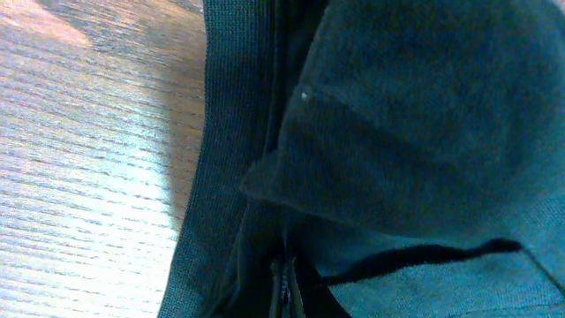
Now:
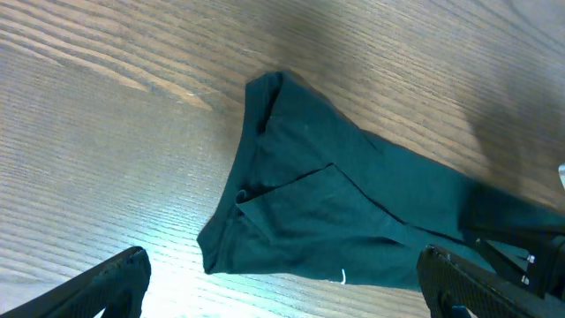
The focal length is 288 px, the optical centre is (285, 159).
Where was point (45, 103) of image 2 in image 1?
out of view
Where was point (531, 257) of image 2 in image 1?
out of view
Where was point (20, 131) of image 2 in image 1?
out of view
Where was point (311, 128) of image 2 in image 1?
[442, 100]
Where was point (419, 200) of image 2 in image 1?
out of view
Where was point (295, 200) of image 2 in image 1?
[365, 296]
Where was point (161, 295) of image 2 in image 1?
out of view
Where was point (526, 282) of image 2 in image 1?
out of view
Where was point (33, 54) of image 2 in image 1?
out of view
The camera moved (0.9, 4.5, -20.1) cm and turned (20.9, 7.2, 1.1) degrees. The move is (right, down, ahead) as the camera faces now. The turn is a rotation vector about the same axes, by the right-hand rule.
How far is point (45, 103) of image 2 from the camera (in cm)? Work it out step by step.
In image 1: out of view, so can't triangulate
Depth by eye ≈ 24.9 cm
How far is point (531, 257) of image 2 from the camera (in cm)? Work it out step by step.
In image 1: out of view, so can't triangulate
Depth by eye ≈ 22.2 cm
